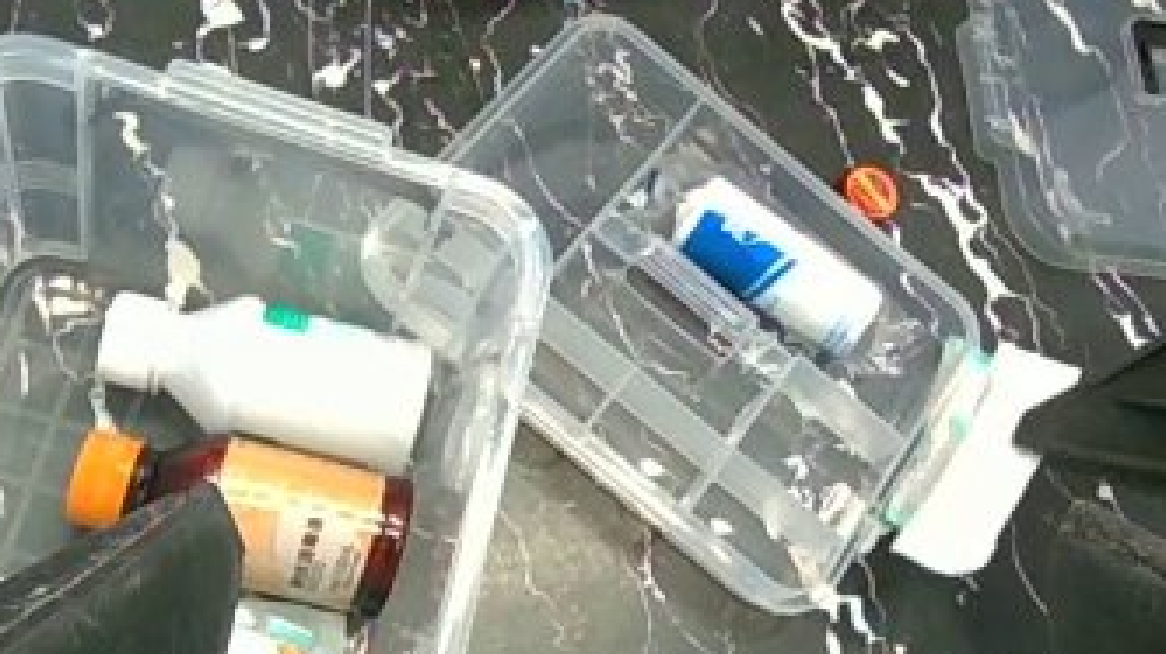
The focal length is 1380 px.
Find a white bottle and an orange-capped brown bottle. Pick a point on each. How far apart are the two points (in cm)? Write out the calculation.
White bottle: pixel (281, 375), depth ≈ 42.3 cm
Orange-capped brown bottle: pixel (320, 519), depth ≈ 40.9 cm
Difference in the image plane ≈ 4.5 cm
Depth difference = 42.3 − 40.9 = 1.4 cm
Straight-line distance = √(difference in the image plane² + depth difference²) = √(4.5² + 1.4²) = 4.7 cm
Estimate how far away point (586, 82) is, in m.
0.553
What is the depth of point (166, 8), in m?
0.503
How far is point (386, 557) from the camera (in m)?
0.414
